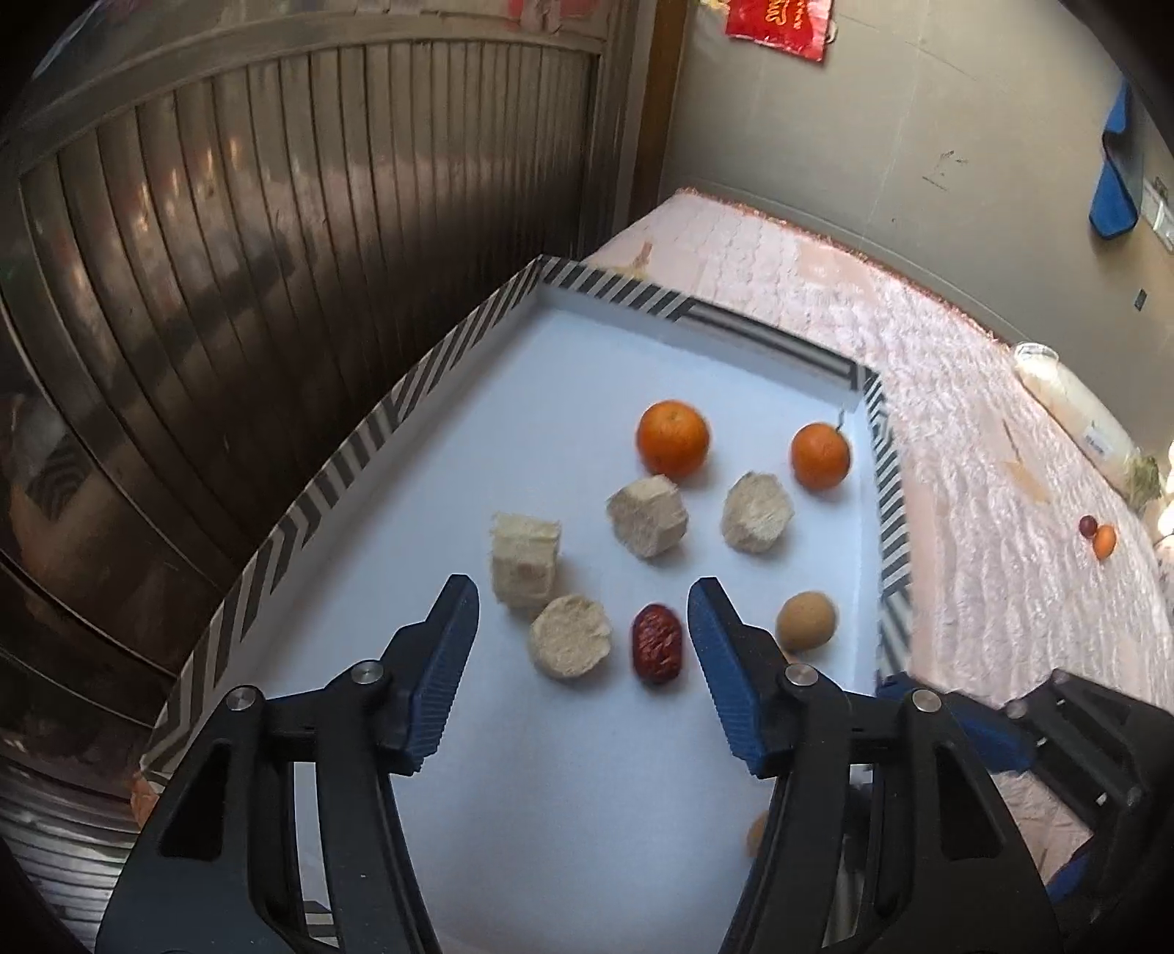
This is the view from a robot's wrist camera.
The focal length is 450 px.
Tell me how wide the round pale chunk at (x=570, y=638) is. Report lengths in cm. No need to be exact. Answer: approximately 3 cm
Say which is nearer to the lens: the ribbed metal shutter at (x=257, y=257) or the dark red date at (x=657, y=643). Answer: the dark red date
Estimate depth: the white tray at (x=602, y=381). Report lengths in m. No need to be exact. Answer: approximately 0.24 m
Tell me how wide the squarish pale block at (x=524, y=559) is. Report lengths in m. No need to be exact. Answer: approximately 0.02 m
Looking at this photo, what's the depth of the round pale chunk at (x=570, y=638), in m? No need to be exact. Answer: approximately 0.14 m
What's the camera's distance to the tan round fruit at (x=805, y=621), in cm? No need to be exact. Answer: approximately 15 cm
